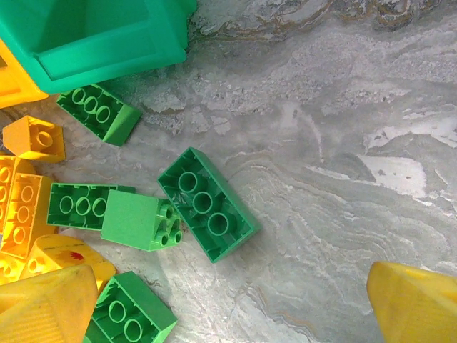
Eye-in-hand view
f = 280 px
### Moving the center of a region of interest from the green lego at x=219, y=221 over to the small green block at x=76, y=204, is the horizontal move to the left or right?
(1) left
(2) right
1

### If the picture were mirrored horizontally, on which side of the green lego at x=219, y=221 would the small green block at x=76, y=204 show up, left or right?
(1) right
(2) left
1

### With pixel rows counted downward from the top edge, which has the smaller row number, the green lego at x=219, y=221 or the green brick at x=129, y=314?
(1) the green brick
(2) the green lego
2

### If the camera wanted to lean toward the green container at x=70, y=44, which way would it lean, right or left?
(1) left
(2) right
1

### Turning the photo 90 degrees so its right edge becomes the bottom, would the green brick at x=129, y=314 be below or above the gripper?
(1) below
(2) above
2

